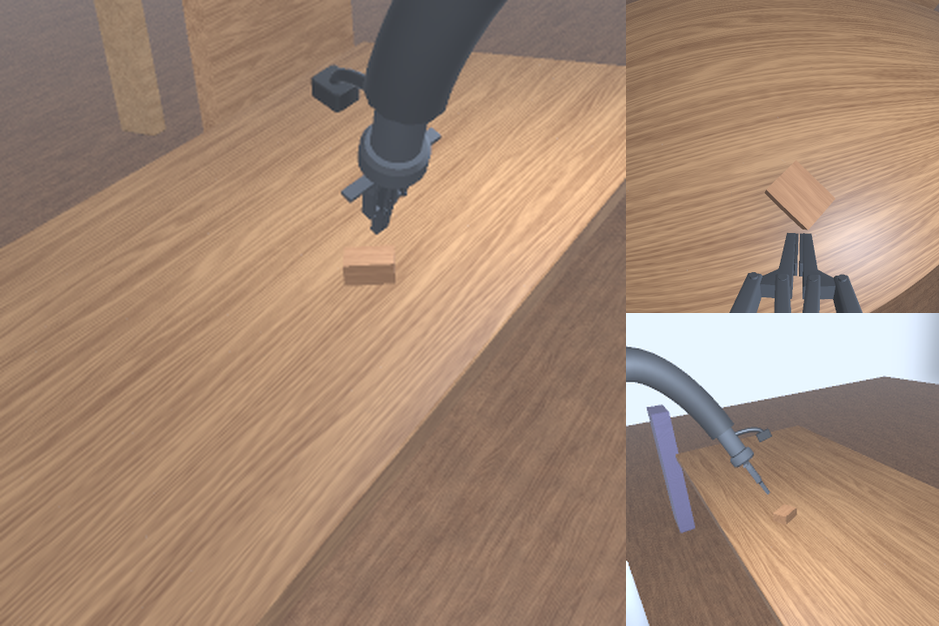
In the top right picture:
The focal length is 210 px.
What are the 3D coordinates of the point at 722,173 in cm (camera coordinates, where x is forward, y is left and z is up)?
(23.4, 6.9, -1.9)

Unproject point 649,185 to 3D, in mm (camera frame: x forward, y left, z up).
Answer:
(215, 160, -34)

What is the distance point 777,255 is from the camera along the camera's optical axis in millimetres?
215

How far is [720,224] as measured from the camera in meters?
0.217

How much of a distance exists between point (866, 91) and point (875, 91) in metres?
0.017

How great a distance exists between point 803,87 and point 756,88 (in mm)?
67

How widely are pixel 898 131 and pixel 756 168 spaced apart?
8.77 inches

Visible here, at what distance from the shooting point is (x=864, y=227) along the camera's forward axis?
0.239 m

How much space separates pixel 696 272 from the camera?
0.641ft

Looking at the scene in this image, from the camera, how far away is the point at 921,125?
12.06 inches

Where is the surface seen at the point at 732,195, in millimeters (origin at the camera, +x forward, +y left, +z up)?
(228, 56, -44)

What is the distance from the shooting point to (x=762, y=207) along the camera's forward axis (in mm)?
230

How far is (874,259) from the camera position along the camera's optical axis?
227 mm

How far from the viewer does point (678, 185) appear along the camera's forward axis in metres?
0.222

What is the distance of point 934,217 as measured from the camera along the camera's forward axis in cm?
25.8
